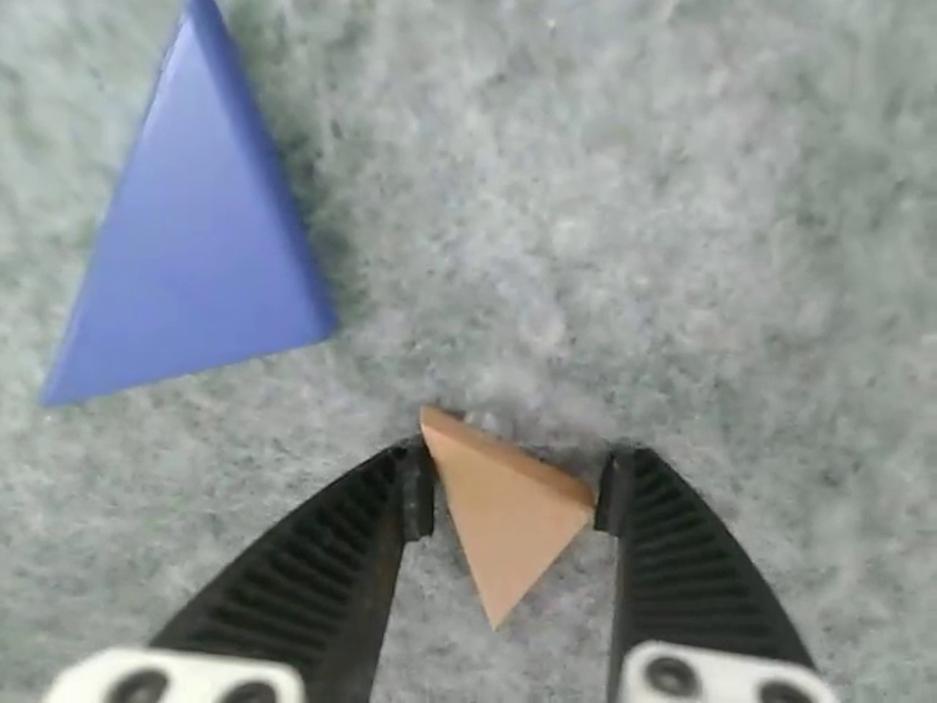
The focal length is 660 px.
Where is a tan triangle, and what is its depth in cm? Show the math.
Pixel: (505, 520)
Endpoints: (452, 520), (573, 477)
Size in the image = sqrt((573 - 452)^2 + (520 - 477)^2) = 128 px
Real size ≈ 2.3 cm
Depth = focal length * real size / size in the image = 660 * 2.3 / 128 = 11.9 cm
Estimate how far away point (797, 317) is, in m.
0.110
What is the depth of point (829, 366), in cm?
11.4
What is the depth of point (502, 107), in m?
0.095
